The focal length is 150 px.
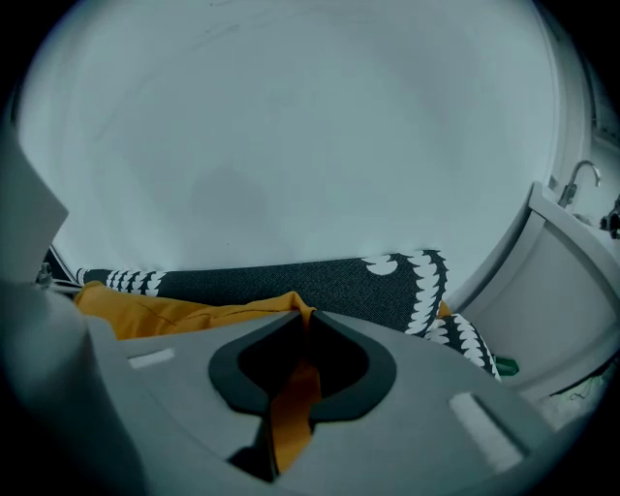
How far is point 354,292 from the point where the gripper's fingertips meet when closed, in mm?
121

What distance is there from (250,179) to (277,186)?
3.4cm

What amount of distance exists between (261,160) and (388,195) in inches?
6.52

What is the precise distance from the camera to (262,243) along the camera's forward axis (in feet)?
0.682

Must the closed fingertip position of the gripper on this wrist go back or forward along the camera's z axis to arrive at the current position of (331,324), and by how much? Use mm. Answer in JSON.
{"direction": "back", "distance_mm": 22}

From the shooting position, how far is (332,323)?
0.086 metres

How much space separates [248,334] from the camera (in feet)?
0.224

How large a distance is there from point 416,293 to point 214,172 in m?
0.334

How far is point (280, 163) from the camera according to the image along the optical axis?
0.151m

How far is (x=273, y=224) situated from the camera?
193 millimetres

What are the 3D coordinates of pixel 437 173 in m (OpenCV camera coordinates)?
(0.183, -0.099, 0.155)

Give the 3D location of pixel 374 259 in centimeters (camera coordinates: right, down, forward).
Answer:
(10.3, 2.4, 21.4)

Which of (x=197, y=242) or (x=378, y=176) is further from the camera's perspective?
(x=197, y=242)

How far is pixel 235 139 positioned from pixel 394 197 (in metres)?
0.209

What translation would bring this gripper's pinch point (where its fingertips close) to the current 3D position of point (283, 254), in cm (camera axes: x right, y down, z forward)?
(-3.0, -3.7, 11.1)

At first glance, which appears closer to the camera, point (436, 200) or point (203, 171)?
point (203, 171)

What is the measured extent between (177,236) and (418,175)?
37.7cm

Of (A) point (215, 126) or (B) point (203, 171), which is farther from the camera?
(B) point (203, 171)

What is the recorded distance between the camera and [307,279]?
0.671 ft

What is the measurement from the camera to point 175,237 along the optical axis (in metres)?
0.196

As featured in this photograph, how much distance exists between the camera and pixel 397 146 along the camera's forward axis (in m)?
0.140

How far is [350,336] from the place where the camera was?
7.0 cm

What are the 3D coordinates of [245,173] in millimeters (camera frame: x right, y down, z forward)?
(-74, -82, 154)

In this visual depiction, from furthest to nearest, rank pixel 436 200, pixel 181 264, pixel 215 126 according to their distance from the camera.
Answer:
pixel 181 264 > pixel 436 200 > pixel 215 126

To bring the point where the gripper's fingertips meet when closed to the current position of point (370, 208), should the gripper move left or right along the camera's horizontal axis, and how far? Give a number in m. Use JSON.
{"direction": "right", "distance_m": 0.091}

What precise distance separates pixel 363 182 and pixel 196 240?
0.261 metres

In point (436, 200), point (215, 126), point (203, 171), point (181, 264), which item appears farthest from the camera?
point (181, 264)
